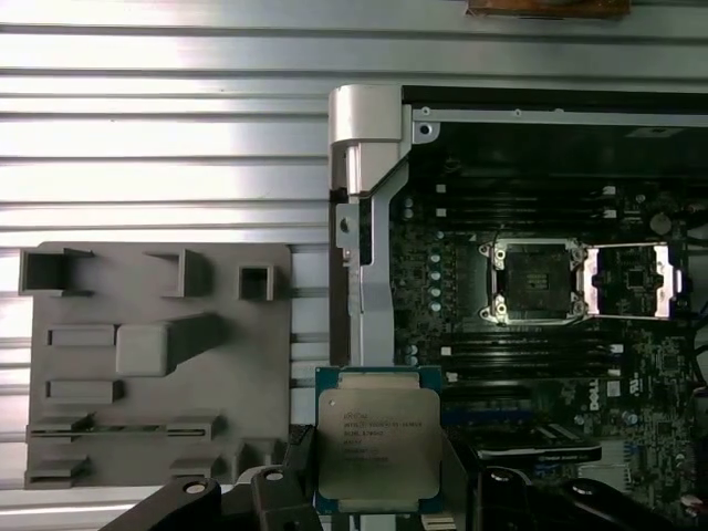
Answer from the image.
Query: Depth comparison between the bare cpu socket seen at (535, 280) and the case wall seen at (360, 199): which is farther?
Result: the bare cpu socket
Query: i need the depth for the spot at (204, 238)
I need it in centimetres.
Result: ~38.8 cm
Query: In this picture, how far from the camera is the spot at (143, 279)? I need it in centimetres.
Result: ~37.8 cm
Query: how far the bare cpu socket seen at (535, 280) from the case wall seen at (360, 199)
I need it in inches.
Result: ~8.4 in
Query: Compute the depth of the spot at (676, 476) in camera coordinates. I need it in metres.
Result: ~0.382 m
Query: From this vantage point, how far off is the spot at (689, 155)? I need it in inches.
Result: ~12.6 in
